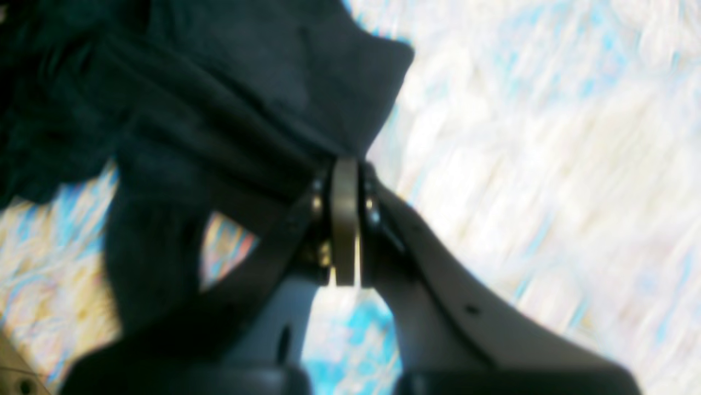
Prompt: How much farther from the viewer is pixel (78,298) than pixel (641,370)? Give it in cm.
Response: Approx. 5.6 centimetres

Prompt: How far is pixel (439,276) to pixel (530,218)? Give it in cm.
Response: Approx. 15.9 centimetres

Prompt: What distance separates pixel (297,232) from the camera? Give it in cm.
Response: Approx. 8.1 centimetres

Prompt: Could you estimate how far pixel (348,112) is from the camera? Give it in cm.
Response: Approx. 20.6 centimetres

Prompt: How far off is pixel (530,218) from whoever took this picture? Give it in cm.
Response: Approx. 19.2 centimetres

